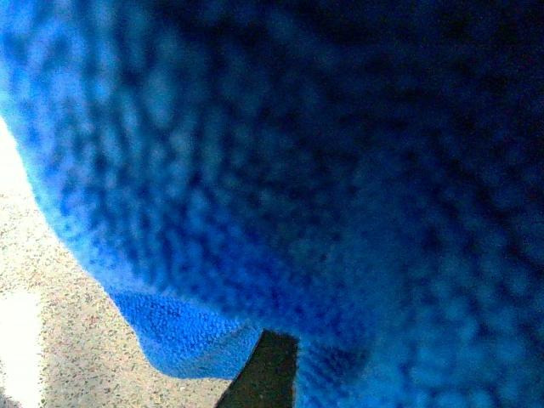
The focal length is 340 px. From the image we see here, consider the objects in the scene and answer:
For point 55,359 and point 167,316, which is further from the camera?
point 55,359

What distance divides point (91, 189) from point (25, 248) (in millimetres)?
425

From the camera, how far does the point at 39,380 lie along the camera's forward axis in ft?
0.946

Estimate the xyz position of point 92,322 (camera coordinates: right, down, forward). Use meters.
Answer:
(-0.174, 0.111, 0.325)

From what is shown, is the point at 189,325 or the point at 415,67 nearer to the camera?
the point at 415,67

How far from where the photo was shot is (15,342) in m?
0.313

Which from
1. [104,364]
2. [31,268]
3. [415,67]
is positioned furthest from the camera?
[31,268]

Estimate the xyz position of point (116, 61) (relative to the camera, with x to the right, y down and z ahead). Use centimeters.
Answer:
(-2.3, -2.2, 5.0)

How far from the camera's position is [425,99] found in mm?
46

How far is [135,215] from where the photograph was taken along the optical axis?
0.198 feet

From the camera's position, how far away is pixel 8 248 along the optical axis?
394 mm

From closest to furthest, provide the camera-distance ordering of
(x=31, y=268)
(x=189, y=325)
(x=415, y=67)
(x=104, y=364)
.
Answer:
1. (x=415, y=67)
2. (x=189, y=325)
3. (x=104, y=364)
4. (x=31, y=268)

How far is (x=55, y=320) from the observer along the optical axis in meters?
0.328

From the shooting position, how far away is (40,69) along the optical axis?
0.174ft

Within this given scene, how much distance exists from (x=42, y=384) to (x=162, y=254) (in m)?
0.318

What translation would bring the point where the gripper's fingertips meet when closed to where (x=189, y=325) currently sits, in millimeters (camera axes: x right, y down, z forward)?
(-32, 13, 0)

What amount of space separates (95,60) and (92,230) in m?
0.031

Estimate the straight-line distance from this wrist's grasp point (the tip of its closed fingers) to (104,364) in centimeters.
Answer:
27.6

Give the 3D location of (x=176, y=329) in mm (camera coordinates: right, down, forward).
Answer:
(-29, 37, 102)

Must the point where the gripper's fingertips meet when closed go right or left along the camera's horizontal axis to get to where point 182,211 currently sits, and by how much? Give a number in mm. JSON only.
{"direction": "left", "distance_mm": 23}

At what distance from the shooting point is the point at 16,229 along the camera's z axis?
0.416 m

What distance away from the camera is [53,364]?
29.8 centimetres

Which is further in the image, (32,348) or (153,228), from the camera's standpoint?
(32,348)

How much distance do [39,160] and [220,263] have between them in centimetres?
3.8

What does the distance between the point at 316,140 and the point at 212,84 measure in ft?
0.056

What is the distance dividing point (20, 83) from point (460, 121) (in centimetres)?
6.7

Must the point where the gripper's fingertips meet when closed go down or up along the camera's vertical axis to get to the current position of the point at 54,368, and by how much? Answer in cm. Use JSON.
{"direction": "down", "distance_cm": 11.9}
